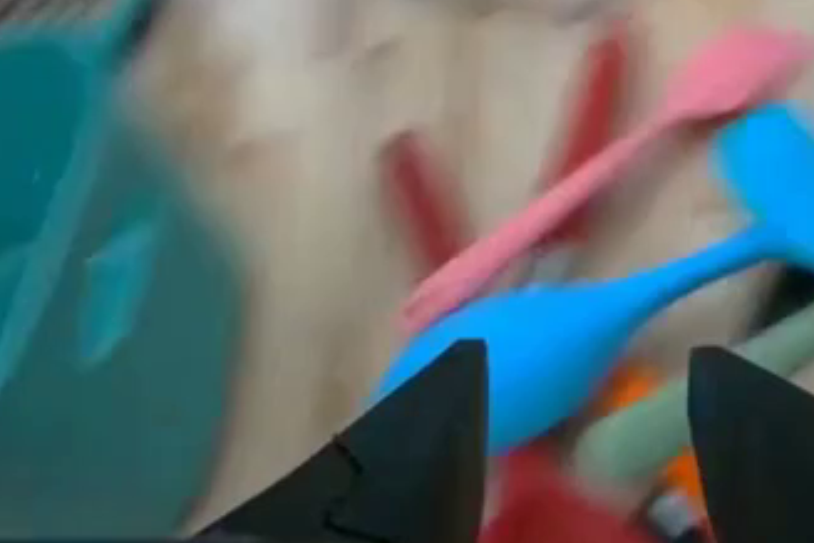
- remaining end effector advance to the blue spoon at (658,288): 15.7 centimetres
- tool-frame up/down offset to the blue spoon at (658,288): down by 5.6 centimetres
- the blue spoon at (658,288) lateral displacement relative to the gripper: right by 3.8 centimetres
